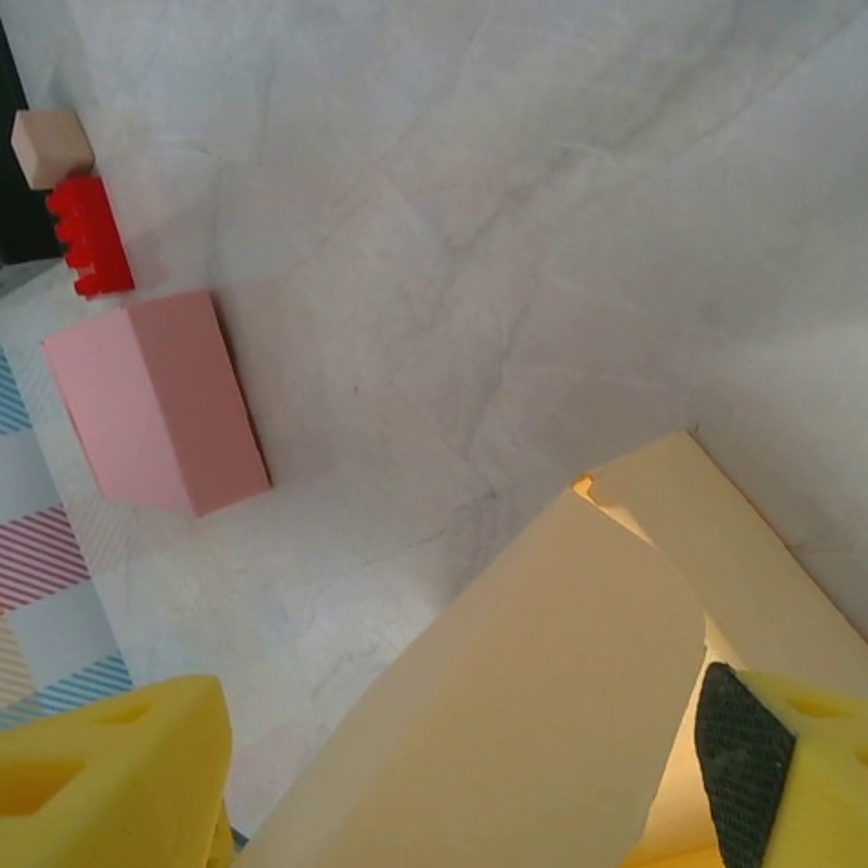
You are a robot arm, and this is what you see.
The straight-line distance between the beige cube at column 51, row 143 and the red brick at column 88, row 234 is 0.05 meters.
Measured across, the beige cube at column 51, row 143 comes to 0.04 meters.
